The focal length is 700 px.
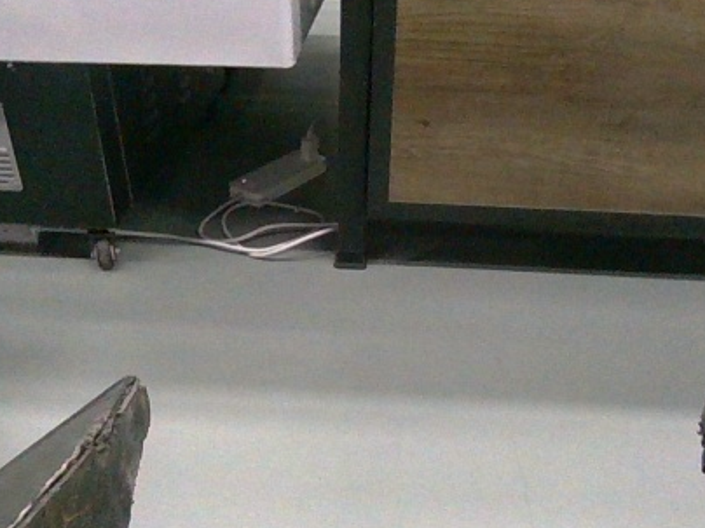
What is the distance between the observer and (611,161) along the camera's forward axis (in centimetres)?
93.9

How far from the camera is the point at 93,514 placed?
8.3cm

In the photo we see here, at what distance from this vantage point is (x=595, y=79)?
0.882 meters

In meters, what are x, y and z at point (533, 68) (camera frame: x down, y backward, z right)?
(-0.248, -0.880, 0.229)

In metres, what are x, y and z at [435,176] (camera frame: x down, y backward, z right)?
(-0.121, -0.964, 0.115)

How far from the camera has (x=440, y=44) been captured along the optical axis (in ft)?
2.856

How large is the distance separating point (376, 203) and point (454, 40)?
0.247 meters

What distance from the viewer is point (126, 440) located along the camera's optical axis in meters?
0.092

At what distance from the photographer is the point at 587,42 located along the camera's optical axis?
0.859m

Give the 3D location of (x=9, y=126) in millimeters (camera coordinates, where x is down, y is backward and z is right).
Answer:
(-190, -963, -473)

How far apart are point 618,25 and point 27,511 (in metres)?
0.912

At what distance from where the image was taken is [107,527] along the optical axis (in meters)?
0.087

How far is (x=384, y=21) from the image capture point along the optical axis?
85.6 cm

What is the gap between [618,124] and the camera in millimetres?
912
